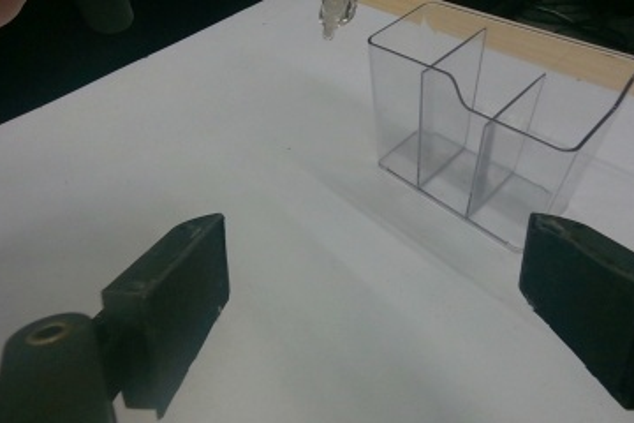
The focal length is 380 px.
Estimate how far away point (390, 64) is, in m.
0.218
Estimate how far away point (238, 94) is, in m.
0.388
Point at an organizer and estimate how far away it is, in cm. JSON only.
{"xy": [502, 150], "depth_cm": 19.5}
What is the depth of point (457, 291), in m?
0.227
